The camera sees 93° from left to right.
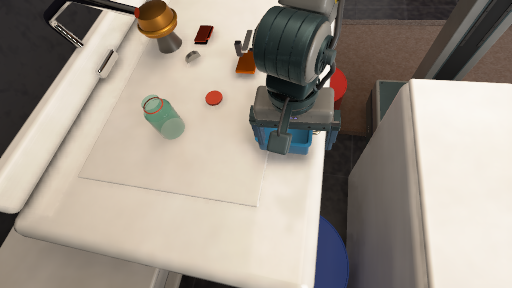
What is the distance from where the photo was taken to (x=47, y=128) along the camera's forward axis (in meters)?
0.72

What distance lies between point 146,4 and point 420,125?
899mm

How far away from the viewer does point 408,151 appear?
652mm

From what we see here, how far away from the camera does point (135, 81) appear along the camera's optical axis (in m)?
0.85

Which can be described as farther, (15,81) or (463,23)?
(15,81)

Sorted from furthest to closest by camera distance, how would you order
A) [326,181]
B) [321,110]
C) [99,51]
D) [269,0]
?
[326,181], [269,0], [99,51], [321,110]

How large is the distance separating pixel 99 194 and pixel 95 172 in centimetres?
7.1

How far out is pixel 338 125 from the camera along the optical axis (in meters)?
0.36

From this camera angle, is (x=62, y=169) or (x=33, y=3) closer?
(x=62, y=169)

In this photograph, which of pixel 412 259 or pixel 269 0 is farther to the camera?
pixel 269 0

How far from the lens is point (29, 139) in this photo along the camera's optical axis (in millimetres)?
683

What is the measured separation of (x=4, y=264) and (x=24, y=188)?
535mm

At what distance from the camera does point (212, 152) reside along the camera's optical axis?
68.5cm

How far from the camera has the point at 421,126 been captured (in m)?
0.65

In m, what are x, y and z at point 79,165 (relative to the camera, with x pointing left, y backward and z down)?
(0.527, -0.732, 0.064)

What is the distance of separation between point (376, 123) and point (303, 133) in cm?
88.0

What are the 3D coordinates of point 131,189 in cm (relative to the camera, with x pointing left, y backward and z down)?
(34.2, -67.2, 12.5)

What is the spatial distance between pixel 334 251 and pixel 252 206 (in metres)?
0.63

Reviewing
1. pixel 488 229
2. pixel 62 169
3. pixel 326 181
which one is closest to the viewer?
pixel 488 229

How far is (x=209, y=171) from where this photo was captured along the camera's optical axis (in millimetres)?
660

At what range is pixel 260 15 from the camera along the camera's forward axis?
3.031ft

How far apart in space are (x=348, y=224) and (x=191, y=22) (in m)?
1.22

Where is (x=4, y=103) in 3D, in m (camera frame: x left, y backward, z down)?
(1.026, -1.000, -0.165)
